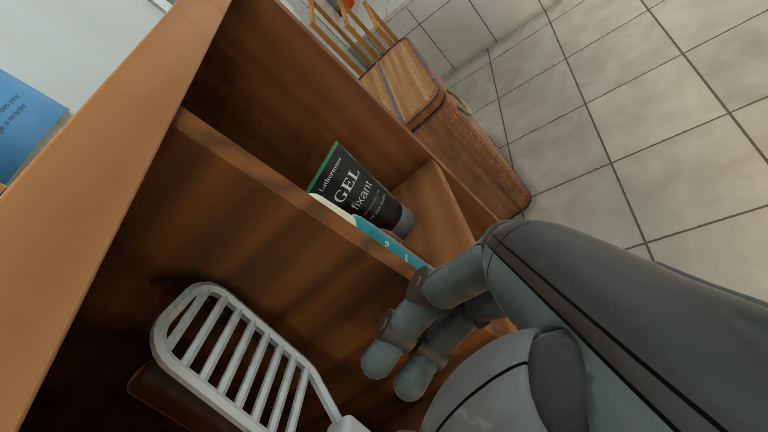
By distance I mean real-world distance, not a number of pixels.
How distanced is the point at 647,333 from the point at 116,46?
2.708 ft

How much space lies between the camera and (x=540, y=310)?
0.093 metres

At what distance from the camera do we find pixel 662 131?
129.4 cm

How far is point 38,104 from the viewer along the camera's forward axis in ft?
1.028

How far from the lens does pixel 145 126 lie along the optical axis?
0.129 metres

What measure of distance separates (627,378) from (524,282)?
0.040 metres

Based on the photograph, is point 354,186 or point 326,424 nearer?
point 326,424

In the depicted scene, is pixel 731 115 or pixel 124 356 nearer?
pixel 124 356

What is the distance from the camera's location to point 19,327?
0.072 m

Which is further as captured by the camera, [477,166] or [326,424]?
[477,166]

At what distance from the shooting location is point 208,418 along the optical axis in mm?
195

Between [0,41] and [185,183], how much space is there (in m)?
0.547

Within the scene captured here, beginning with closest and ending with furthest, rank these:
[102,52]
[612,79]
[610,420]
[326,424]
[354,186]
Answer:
[610,420]
[326,424]
[354,186]
[102,52]
[612,79]

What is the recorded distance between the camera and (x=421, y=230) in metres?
0.443

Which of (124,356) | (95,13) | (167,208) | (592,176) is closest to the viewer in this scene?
(167,208)

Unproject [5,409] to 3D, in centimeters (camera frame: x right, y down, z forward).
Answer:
(-6.0, 3.1, 6.4)

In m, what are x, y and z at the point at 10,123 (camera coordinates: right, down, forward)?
(-0.274, -0.068, 0.293)

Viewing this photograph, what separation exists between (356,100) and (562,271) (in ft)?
1.223

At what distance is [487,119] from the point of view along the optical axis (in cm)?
192.1

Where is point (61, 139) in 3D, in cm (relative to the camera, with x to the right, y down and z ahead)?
(-8.2, -1.9, 10.2)

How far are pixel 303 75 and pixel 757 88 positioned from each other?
1411 millimetres

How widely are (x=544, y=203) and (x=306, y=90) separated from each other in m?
1.239

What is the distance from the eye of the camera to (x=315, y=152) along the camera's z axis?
466 millimetres
